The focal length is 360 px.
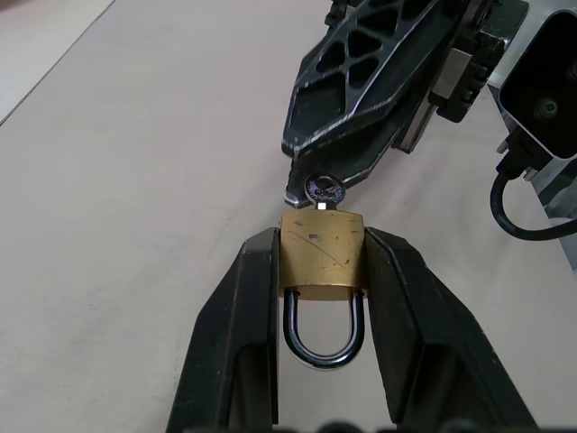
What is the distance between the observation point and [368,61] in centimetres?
9.1

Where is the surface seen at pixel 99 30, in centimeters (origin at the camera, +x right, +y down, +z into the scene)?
(-18.2, -18.2, 33.9)

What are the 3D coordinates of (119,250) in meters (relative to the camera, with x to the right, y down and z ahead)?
(-0.093, 0.018, 0.195)

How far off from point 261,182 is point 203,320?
0.563ft

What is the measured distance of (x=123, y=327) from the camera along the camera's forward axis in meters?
0.170

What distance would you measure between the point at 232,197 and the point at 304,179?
0.443ft

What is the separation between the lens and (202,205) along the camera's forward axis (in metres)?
0.218

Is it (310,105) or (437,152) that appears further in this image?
(437,152)

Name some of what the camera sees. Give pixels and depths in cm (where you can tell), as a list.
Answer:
- shackle (324, 335)
- small silvery key (324, 190): 10.2 cm
- brass padlock (322, 253): 9.0 cm

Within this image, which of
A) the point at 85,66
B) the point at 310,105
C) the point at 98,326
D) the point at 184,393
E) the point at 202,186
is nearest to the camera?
the point at 184,393

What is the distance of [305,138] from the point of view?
0.090 m

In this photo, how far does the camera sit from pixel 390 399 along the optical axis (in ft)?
0.237

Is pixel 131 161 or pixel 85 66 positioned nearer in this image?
pixel 131 161

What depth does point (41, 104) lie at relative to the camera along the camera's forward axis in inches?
10.53

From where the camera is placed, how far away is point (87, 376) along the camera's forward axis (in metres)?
0.155

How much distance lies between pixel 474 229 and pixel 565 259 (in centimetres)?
5.5

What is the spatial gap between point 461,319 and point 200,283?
0.147 m

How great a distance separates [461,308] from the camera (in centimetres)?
6.5
